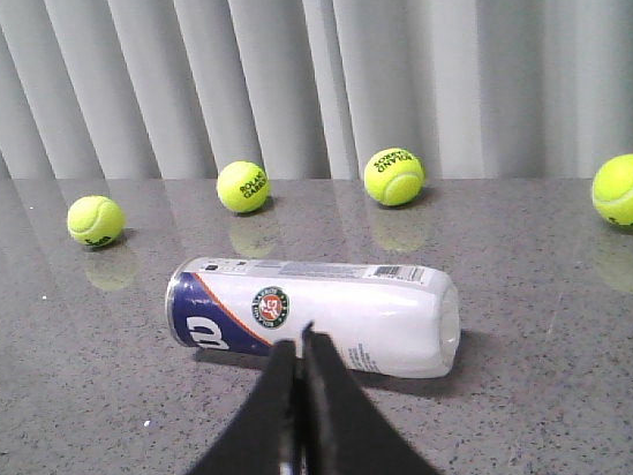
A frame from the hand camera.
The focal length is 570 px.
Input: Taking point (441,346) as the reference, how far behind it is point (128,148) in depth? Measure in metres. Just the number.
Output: 0.646
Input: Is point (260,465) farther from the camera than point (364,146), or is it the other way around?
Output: point (364,146)
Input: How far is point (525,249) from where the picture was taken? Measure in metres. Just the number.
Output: 0.519
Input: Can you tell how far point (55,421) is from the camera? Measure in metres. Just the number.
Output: 0.413
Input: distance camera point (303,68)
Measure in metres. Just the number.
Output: 0.761
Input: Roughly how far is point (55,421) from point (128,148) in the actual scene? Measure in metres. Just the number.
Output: 0.673
